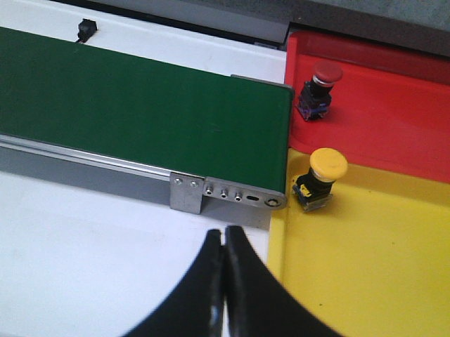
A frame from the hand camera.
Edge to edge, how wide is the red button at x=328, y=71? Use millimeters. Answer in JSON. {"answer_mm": 34}
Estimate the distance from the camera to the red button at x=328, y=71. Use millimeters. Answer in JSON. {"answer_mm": 429}
